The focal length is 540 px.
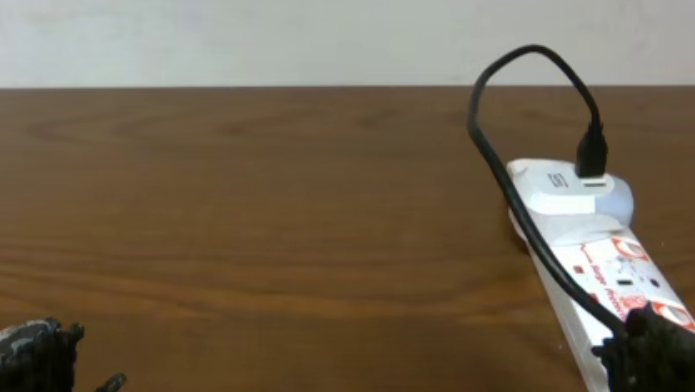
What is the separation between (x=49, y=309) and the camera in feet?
1.110

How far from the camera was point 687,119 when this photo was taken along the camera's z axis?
54.6 cm

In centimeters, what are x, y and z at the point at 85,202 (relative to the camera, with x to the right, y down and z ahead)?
(-21.4, 0.5, 43.5)

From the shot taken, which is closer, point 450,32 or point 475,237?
point 475,237

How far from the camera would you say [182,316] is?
1.090 feet

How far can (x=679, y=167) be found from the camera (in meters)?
0.472

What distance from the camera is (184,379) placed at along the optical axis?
29.5cm

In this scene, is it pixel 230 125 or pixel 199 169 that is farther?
pixel 230 125

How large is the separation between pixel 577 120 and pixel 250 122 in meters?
0.327

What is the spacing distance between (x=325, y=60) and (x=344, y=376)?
1.303 feet

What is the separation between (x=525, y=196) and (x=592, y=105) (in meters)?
0.271

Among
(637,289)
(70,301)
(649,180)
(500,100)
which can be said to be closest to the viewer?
(637,289)

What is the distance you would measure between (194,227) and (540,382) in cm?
25.6

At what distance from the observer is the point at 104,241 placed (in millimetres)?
393

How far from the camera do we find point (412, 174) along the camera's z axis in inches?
18.27

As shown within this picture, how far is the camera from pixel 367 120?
0.547 meters

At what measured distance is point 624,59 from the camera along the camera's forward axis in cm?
60.2

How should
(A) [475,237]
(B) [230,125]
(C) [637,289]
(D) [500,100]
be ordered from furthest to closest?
1. (D) [500,100]
2. (B) [230,125]
3. (A) [475,237]
4. (C) [637,289]

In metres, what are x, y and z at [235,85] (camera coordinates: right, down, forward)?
(-0.130, -0.129, 0.622)

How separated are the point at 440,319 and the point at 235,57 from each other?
0.400 meters

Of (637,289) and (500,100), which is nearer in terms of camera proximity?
(637,289)

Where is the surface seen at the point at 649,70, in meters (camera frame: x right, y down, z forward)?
(0.339, -0.141, 0.609)

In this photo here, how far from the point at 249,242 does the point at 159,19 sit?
324mm
